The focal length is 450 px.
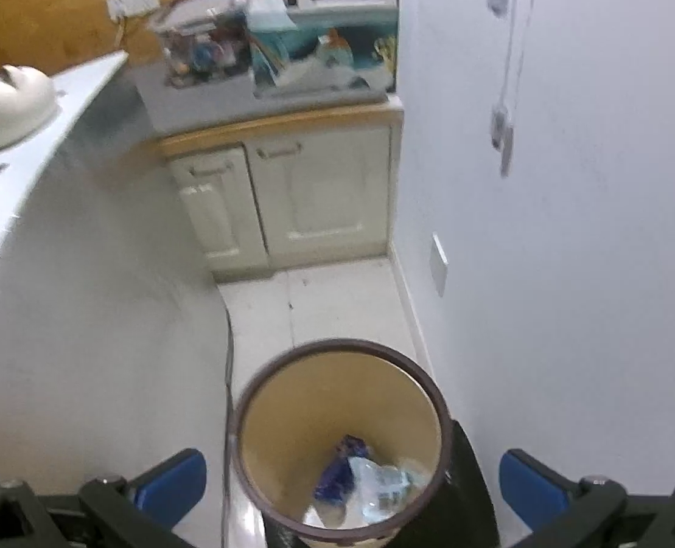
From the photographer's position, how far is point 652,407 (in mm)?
287

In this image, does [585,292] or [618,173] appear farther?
[585,292]

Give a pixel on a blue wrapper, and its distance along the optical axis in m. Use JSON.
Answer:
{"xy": [338, 471], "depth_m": 0.632}

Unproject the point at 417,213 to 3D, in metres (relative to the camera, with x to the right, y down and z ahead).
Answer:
(0.177, -0.138, 1.005)

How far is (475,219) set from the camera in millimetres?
664

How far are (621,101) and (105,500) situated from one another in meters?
0.39

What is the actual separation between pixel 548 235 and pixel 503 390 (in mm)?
271

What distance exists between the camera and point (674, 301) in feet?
0.86

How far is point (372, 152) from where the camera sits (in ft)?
3.61

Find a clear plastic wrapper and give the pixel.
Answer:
(378,477)

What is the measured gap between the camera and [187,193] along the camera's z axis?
108.4 centimetres

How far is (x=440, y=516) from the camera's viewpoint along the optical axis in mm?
632

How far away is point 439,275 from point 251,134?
20.83 inches

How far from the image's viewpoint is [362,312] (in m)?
1.25

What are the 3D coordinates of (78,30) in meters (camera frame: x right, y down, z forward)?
(-0.873, -0.865, 1.195)

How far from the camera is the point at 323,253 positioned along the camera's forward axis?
1333 millimetres

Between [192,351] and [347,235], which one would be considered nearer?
[192,351]

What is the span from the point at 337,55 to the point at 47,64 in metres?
1.10
